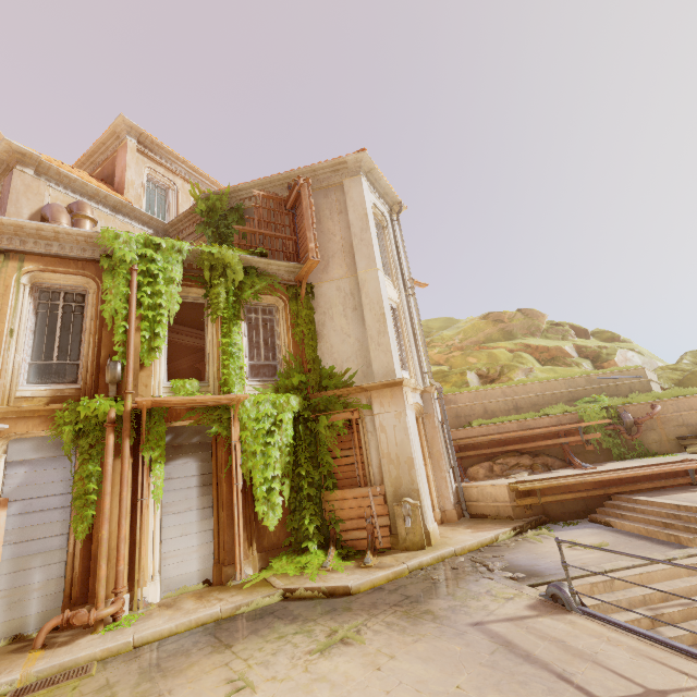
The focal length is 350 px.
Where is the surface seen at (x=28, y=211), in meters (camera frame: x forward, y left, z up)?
(10.74, 9.85, 4.21)

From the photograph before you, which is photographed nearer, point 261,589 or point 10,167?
point 261,589

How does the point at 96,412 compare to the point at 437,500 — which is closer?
the point at 96,412

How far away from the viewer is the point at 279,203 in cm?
1292

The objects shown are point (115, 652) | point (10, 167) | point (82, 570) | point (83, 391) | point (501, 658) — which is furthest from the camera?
point (10, 167)

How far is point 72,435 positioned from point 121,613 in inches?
153

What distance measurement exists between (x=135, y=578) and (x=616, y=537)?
36.8 ft

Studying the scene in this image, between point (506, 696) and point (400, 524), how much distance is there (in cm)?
545

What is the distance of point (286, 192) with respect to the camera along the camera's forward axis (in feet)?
43.5

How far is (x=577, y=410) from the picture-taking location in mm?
13742

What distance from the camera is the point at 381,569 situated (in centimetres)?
798

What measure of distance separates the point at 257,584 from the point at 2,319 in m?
8.53

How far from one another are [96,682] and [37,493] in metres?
4.19

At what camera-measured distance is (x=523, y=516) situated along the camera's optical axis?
10.7 meters

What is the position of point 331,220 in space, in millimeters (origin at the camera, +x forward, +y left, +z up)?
(12773, 619, 4690)

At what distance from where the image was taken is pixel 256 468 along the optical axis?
31.0ft

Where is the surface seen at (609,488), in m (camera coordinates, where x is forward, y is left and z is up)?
(10.30, -7.71, -4.13)

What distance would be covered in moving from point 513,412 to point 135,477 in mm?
14060

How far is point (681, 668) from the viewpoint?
3.93 metres

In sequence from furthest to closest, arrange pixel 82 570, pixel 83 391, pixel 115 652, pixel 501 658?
pixel 83 391 > pixel 82 570 > pixel 115 652 > pixel 501 658

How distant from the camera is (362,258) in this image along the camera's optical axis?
1194 centimetres

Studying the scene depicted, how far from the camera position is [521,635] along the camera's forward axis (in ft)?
16.3

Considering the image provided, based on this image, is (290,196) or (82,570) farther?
(290,196)
